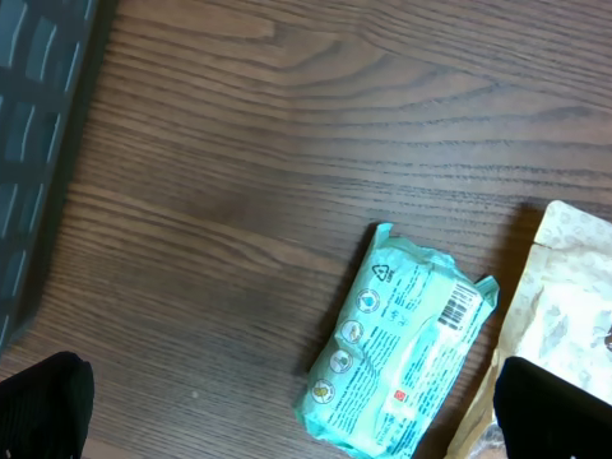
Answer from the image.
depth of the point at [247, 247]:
0.252 m
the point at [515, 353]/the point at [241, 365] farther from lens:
The point at [241, 365]
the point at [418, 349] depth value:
0.231 m
